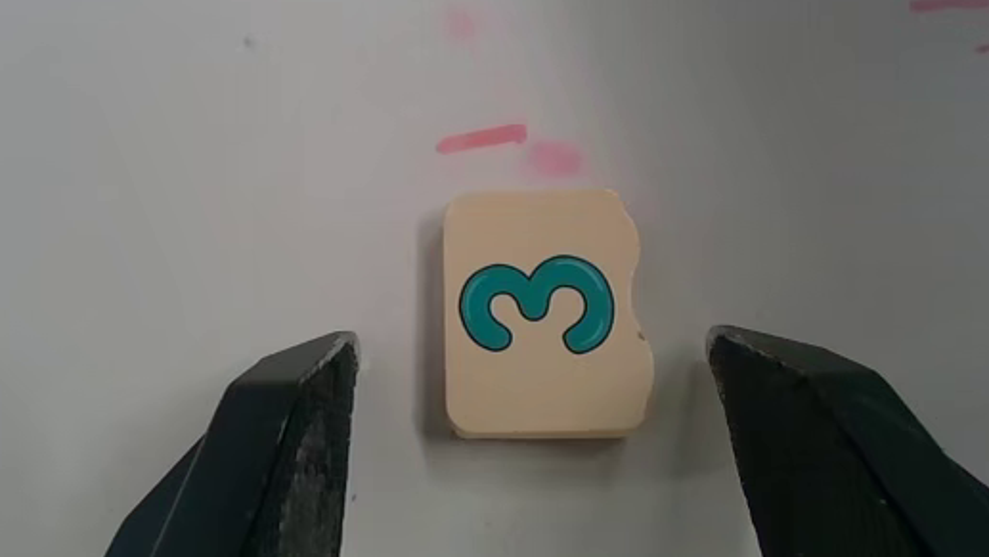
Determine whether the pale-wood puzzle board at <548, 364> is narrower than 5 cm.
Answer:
yep
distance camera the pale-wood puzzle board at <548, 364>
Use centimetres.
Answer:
10.1 cm
